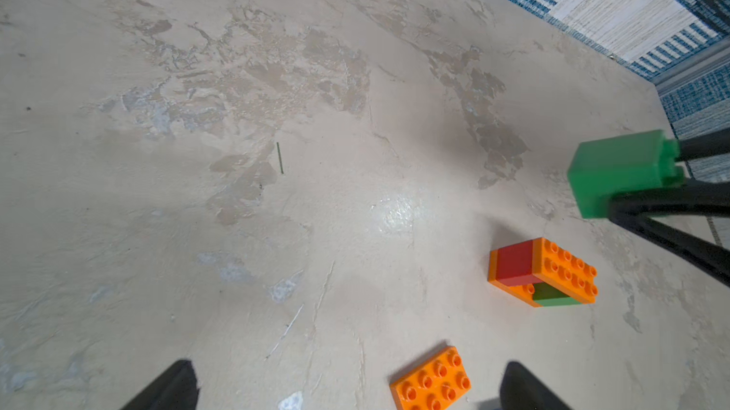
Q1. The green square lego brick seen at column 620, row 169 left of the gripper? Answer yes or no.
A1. no

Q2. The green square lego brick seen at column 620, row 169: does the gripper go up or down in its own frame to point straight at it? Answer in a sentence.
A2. In the gripper frame, pointing straight at the green square lego brick seen at column 620, row 169 requires the gripper to move up.

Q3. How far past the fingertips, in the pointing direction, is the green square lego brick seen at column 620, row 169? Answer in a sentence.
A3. Projected onto the approach axis, the distance from the fingertips to the green square lego brick seen at column 620, row 169 comes to 0.099 m.

